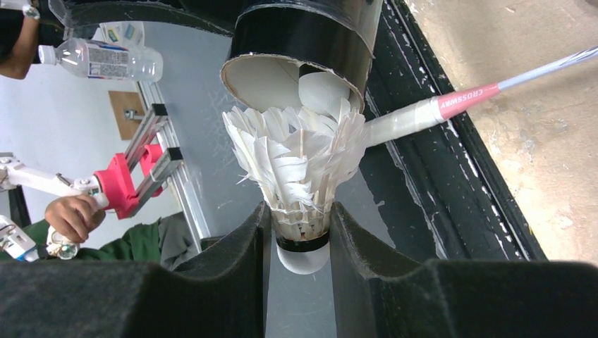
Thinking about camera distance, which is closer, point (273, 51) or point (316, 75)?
point (273, 51)

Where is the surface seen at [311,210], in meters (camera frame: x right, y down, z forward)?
(0.003, 0.015, 0.123)

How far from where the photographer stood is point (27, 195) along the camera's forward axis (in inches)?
73.27

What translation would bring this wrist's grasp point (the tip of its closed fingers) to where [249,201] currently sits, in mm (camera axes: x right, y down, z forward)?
(-90, 30, 362)

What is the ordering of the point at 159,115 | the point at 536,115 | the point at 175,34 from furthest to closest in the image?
the point at 159,115 → the point at 175,34 → the point at 536,115

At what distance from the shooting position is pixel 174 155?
2.115 ft

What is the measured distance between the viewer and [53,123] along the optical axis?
2.079m

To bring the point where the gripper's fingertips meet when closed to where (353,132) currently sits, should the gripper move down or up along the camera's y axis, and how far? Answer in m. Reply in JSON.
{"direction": "up", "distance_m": 0.031}

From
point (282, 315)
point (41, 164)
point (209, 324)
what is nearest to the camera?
point (209, 324)

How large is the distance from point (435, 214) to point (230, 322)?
286 mm

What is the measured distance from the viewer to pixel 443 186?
0.979ft

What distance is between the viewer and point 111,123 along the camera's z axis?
92.32 inches

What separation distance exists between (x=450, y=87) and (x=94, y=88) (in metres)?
2.787

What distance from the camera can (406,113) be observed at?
28.0 centimetres

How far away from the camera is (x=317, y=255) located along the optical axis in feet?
0.443

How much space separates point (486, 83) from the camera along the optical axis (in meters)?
0.263

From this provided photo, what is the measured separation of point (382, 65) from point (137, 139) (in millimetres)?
653

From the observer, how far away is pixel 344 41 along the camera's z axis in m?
0.120

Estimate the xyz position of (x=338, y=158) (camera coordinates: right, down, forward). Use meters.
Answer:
(0.013, -0.006, 0.115)

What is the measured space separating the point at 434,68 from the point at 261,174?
24.3 cm

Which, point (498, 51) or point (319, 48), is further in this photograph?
point (498, 51)

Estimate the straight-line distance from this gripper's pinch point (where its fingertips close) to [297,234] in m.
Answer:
0.023

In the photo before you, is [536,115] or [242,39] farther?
[536,115]

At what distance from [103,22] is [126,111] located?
8.922 feet

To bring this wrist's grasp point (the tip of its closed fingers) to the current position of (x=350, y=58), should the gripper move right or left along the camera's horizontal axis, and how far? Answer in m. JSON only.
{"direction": "right", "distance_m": 0.020}

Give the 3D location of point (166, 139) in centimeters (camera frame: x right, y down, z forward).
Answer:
(-31.0, -7.9, 68.5)

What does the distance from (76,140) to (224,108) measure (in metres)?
2.188
